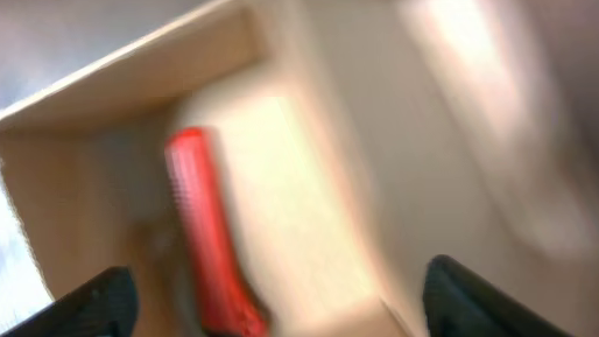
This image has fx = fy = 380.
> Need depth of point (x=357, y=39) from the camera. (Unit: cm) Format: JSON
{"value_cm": 24.9}
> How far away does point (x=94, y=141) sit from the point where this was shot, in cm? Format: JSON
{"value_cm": 24.3}
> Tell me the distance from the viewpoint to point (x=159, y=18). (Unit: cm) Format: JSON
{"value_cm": 24.5}
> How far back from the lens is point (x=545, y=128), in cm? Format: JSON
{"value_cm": 25.6}
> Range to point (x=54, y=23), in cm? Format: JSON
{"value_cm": 24.4}
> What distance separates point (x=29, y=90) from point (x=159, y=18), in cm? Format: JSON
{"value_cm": 10.4}
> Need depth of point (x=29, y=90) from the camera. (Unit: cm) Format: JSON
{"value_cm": 24.6}
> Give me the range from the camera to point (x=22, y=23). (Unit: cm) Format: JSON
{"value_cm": 24.3}
